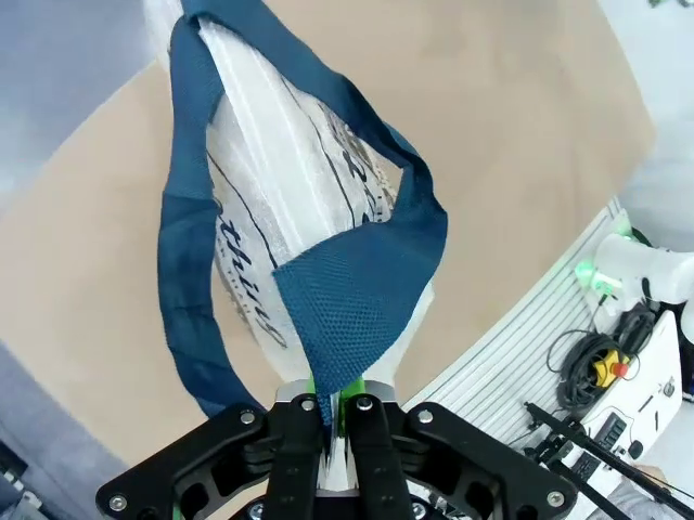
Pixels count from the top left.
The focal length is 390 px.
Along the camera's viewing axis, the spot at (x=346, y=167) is 0.138 meters out.
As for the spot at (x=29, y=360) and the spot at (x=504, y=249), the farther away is the spot at (x=504, y=249).
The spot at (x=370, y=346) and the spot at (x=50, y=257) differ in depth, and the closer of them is the spot at (x=370, y=346).
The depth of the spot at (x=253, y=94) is 0.120 meters.
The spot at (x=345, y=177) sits 0.137 meters from the camera.
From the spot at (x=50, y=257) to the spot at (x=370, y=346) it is 0.484 meters.
